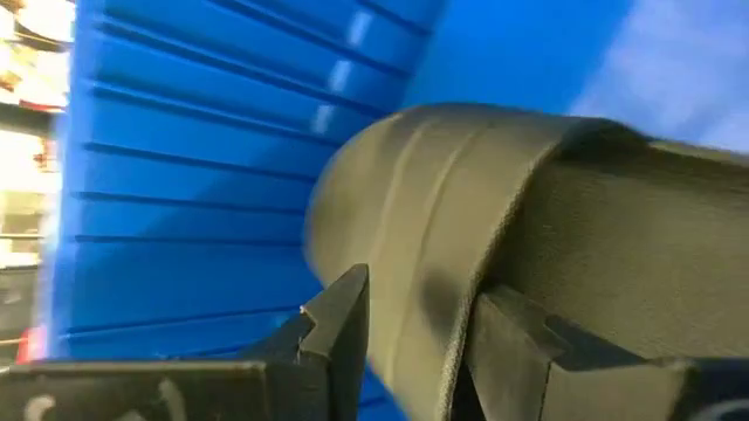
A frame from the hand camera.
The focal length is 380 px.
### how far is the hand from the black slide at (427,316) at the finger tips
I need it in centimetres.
1.2 centimetres

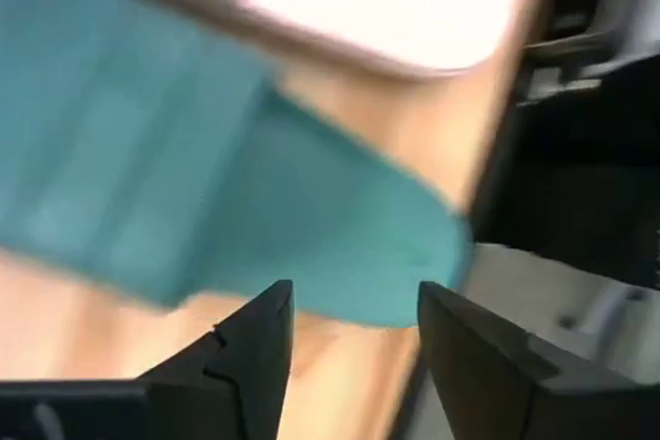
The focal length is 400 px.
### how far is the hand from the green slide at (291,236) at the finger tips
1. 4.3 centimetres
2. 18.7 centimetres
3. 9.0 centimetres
3

